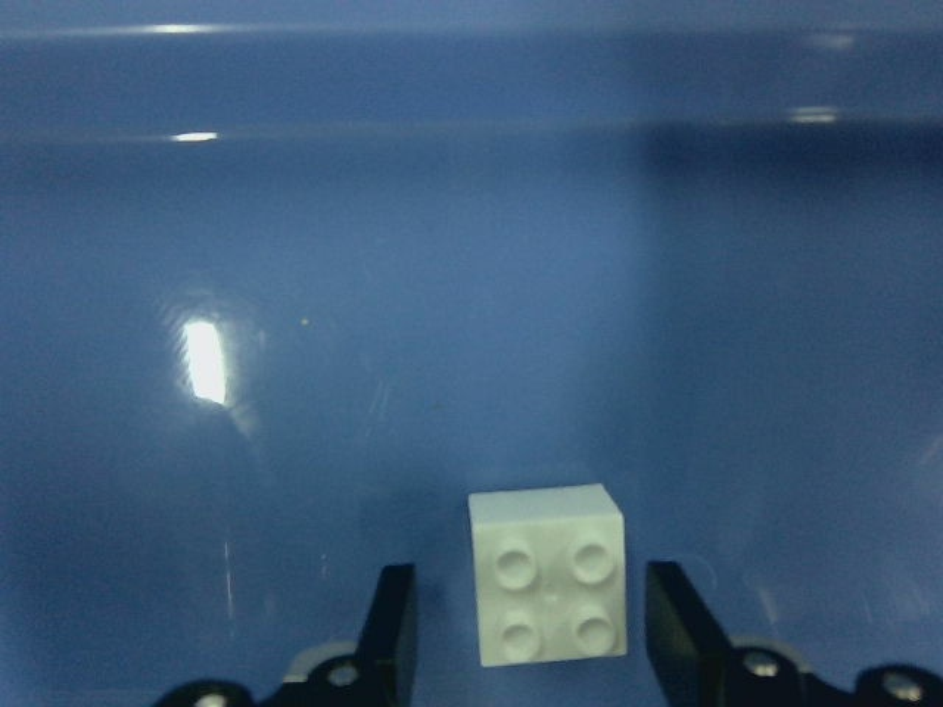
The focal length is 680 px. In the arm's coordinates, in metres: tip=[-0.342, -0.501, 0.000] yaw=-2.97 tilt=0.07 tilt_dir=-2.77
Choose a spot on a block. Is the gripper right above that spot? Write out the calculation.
Block: at (548, 545)
Where the gripper would land: (528, 601)
Error right in the picture: about 0.002 m
Error up in the picture: about 0.020 m
Picture right, in the arm's axes = (cos(yaw), sin(yaw)) = (cos(-2.97), sin(-2.97)) = (-0.985, -0.171)
Picture up, in the arm's axes = (-sin(yaw), cos(yaw)) = (0.171, -0.985)
Move = error right * picture right + error up * picture up = 0.002 * (-0.985, -0.171) + 0.020 * (0.171, -0.985) = (0.001, -0.020) m
Goal = tip + move = (-0.342, -0.501) + (0.001, -0.020) = (-0.341, -0.521) m
Distance to move = sqrt(0.001^2 + (-0.020)^2) = 0.02002 m
Lined up (within 0.02 m)? 0.02002 >= 0.02, so no
